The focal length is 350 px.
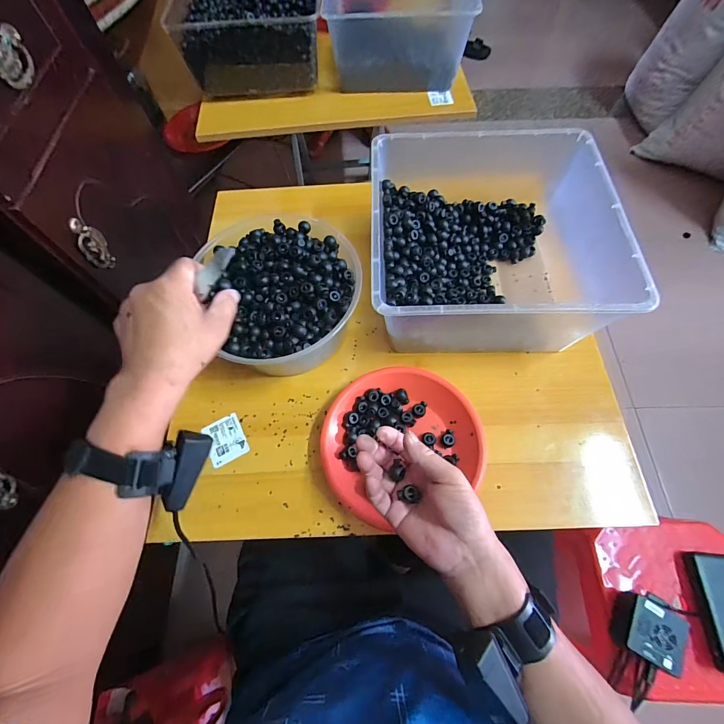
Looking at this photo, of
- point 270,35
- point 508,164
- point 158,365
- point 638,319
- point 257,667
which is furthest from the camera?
point 638,319

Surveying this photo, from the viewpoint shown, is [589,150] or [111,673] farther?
[111,673]

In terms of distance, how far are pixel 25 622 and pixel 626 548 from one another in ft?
2.463

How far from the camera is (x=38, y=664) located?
234 millimetres

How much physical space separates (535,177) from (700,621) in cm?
71.1

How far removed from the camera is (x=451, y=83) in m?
0.739

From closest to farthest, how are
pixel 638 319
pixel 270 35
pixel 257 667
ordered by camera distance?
pixel 257 667 → pixel 270 35 → pixel 638 319

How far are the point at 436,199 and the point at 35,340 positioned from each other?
0.605m

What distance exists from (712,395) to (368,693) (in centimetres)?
135.3

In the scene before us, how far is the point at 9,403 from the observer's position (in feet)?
1.482

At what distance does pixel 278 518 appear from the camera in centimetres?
42.7

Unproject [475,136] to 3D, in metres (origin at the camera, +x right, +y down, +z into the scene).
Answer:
(0.156, -0.307, 0.484)

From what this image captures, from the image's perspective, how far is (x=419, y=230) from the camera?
0.533 metres

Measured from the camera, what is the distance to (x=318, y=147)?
1.324 metres

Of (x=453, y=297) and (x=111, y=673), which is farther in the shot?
(x=111, y=673)

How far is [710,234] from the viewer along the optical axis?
1056 mm

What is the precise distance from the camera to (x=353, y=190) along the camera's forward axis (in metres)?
0.627

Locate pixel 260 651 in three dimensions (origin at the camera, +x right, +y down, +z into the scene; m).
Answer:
(-0.131, 0.373, 0.457)

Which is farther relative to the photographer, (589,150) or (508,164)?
(508,164)

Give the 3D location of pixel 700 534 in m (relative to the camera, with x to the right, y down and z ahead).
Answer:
(0.575, 0.292, 0.602)

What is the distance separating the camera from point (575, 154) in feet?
1.610

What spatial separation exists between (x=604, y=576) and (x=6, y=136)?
101.5 cm

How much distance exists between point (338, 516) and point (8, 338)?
471 mm
